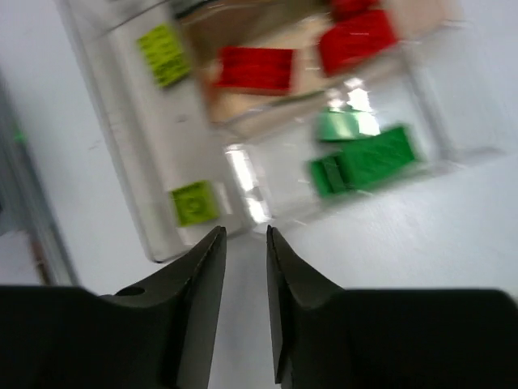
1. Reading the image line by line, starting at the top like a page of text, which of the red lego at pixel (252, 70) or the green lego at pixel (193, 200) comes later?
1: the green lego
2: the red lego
1
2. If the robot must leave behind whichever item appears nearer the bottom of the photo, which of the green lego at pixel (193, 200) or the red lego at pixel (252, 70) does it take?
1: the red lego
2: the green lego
1
